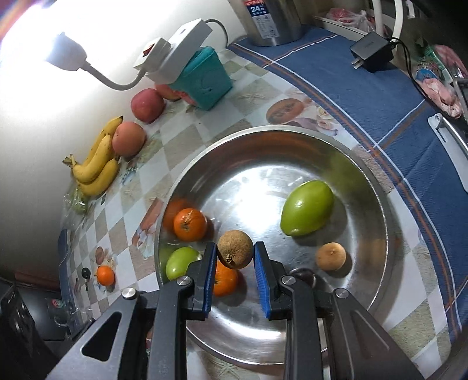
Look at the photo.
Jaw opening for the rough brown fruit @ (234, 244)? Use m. 0.023 metres.
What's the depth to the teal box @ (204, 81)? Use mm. 215 millimetres.
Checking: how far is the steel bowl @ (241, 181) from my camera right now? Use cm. 19.9 centimetres.
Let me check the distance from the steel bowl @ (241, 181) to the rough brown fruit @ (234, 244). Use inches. 4.0 inches.
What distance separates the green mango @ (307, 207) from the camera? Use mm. 129 millimetres.
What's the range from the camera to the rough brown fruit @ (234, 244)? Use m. 0.111 metres.
